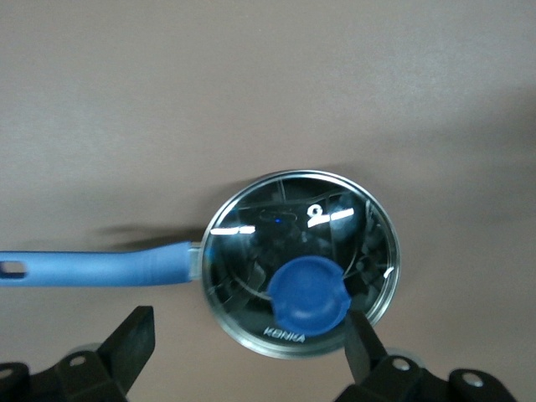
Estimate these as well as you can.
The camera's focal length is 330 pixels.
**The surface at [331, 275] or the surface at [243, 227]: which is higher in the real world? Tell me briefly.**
The surface at [331, 275] is higher.

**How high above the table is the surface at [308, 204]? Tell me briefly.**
It's 31 mm up.

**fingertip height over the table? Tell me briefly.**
I'd estimate 197 mm.

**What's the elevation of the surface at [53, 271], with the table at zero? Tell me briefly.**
Its height is 101 mm.

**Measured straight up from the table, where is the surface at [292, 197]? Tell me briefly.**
Its height is 33 mm.

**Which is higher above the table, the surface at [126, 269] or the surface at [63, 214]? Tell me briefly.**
It's the surface at [126, 269].

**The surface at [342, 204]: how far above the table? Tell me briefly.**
Its height is 37 mm.

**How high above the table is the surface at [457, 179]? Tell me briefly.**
Its height is 0 mm.

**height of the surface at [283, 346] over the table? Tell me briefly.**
Its height is 85 mm.

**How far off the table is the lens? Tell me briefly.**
It's 347 mm up.

